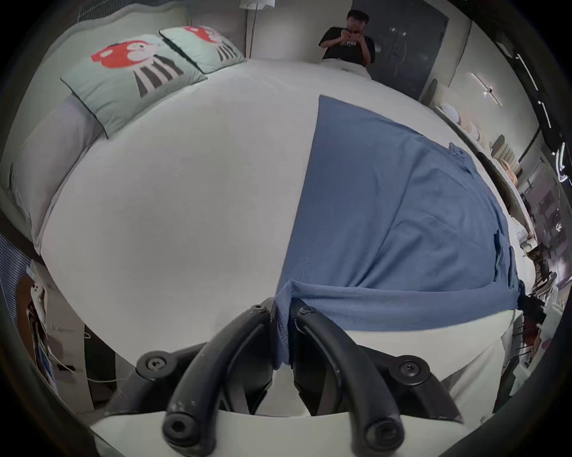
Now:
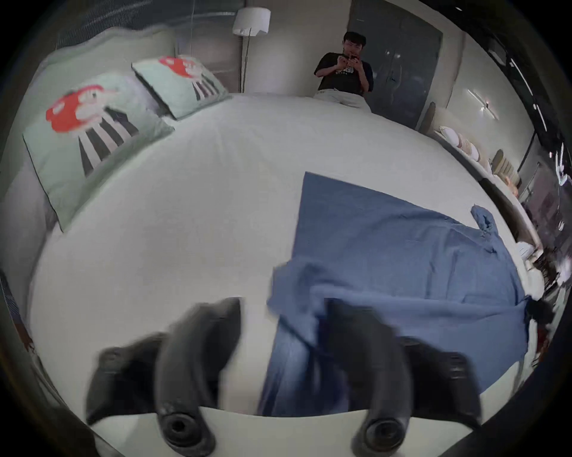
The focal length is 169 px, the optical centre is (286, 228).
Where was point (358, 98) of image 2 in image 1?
[360, 67]
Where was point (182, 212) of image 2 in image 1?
[244, 106]
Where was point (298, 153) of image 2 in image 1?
[314, 90]
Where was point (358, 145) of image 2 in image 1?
[357, 93]
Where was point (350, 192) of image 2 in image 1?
[350, 108]
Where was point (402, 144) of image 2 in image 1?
[394, 100]
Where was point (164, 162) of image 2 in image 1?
[213, 91]
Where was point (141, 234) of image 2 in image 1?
[212, 115]
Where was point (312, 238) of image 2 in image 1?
[330, 118]
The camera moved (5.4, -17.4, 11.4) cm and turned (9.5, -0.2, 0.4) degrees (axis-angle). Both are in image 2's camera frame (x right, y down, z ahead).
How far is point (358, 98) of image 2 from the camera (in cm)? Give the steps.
Match in image 1: (360, 67)
Lens distortion: too large to triangulate
Depth by eye ≈ 98.3 cm
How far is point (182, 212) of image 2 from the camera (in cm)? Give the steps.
Match in image 1: (244, 106)
Lens distortion: too large to triangulate
Depth by eye ≈ 19.7 cm
